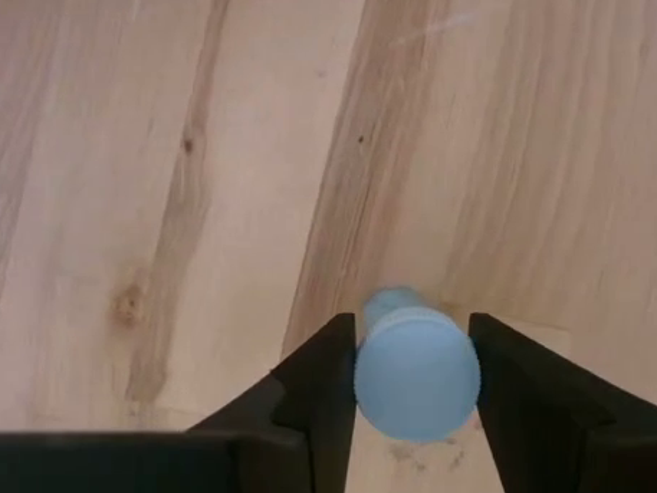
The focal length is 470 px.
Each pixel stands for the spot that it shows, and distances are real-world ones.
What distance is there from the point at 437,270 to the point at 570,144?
62 millimetres

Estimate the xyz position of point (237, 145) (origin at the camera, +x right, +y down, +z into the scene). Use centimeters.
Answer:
(-3.0, -3.3, 15.8)

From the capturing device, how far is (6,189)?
0.531ft

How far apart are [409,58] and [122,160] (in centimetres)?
10.1

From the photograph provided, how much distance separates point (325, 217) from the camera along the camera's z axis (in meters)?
0.157

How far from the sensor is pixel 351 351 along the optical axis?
3.58 inches

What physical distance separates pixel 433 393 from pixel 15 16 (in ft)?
0.571

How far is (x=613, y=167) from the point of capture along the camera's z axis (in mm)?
151

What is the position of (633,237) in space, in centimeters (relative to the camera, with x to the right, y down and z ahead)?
(10.5, -0.3, 15.1)

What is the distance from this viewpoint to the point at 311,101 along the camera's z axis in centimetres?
15.6

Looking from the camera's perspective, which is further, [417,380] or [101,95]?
[101,95]

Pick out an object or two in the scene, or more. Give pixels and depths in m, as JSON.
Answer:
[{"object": "small pale blue bottle", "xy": [417, 378], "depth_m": 0.096}]

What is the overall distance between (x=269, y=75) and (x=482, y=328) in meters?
0.110

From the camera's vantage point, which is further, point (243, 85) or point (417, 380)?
point (243, 85)

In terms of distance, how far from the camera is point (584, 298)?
0.153 m

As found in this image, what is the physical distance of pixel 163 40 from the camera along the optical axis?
0.158 m

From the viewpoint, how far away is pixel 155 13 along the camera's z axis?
15.7 centimetres
